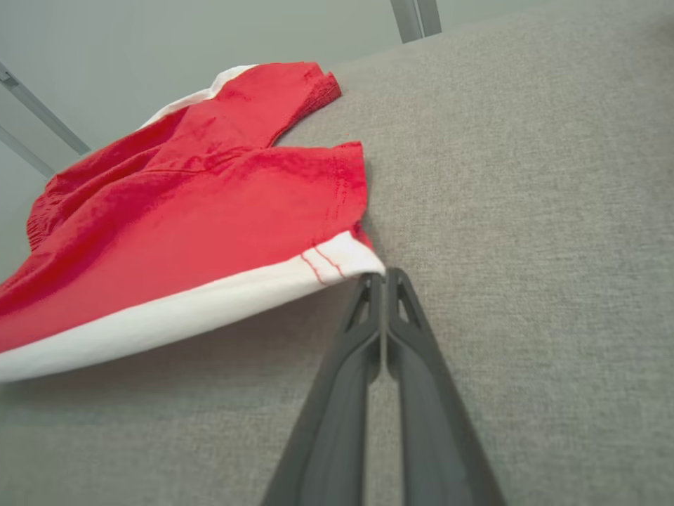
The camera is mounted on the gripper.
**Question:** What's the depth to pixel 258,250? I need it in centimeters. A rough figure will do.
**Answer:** 19 cm

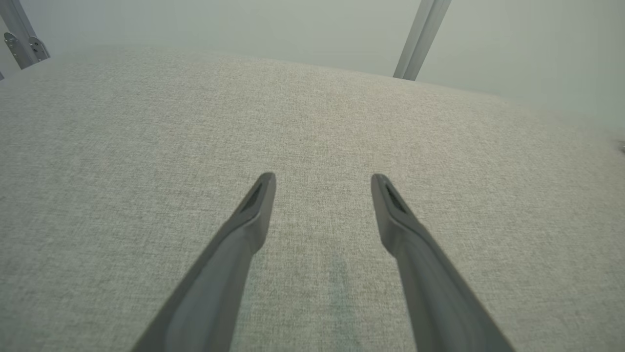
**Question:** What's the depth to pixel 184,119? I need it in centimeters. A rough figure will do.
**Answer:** 20 cm

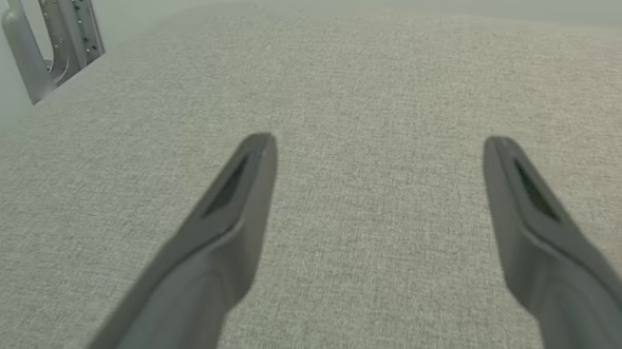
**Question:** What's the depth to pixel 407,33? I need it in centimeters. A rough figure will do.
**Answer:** 43 cm

